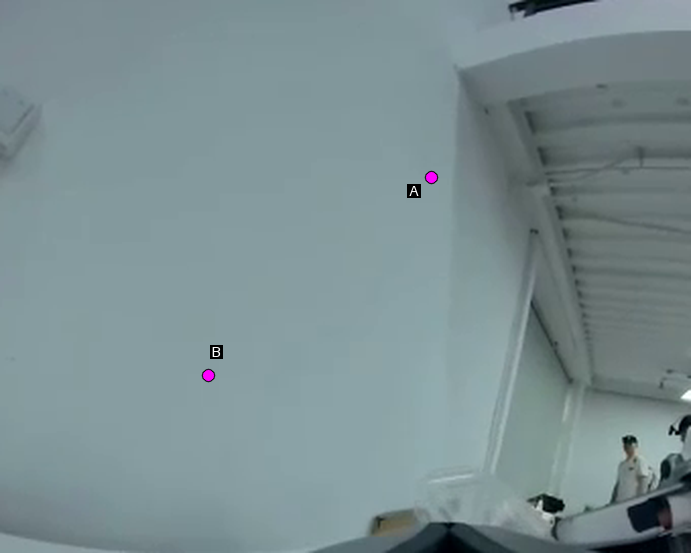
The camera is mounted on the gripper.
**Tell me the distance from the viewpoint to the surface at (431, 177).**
~106.6 cm

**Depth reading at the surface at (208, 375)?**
~55.8 cm

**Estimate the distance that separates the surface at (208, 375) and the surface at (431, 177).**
~90.5 cm

